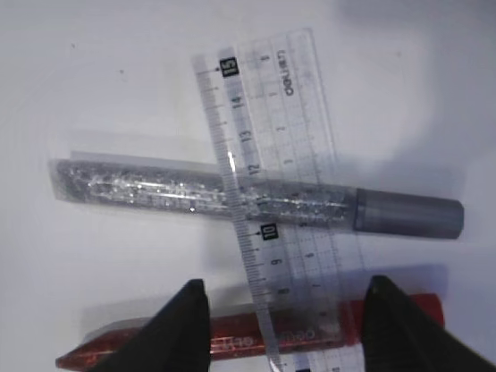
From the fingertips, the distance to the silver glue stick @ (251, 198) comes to 3.1 cm.
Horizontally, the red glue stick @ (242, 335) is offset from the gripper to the left.
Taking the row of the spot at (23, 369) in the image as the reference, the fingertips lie above it.
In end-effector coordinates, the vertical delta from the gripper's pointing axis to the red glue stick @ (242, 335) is 2.8 cm down.
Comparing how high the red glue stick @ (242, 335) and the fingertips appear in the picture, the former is lower.
